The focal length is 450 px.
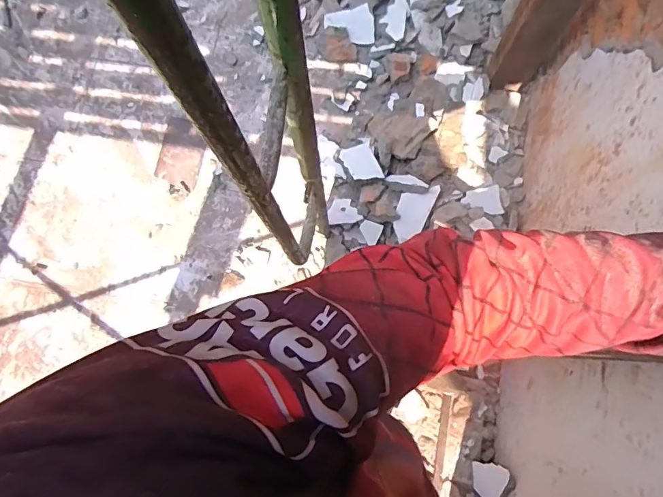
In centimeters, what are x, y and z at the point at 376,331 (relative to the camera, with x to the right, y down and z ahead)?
(2.3, 4.3, 23.3)

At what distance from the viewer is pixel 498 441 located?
1224 millimetres

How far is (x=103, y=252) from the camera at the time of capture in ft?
4.611

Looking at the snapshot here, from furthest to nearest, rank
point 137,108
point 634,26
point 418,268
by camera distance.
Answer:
point 137,108, point 634,26, point 418,268

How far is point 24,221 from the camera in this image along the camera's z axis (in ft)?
4.607

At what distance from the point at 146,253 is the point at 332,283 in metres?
1.279

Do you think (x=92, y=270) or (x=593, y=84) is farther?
(x=92, y=270)

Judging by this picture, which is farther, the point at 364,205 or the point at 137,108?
the point at 137,108

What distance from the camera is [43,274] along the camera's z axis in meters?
1.370

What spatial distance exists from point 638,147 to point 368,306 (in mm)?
806

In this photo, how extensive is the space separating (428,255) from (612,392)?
678mm

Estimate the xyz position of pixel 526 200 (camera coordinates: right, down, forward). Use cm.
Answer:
(55.1, -13.6, 127.7)

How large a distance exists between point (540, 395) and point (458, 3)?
122.7 centimetres

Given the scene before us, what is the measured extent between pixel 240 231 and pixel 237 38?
2.228ft

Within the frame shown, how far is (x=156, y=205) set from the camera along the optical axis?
4.708 ft

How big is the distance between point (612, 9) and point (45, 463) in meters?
1.304

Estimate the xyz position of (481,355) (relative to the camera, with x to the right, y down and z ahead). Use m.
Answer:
(0.104, 0.074, 0.313)

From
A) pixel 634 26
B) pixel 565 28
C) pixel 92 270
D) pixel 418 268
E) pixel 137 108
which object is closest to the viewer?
pixel 418 268

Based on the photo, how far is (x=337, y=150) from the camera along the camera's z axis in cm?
141.2

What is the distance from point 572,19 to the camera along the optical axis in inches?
45.82

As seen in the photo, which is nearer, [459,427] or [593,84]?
[593,84]

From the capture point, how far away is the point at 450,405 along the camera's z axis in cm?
124.1

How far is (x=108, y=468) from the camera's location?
13.8 centimetres
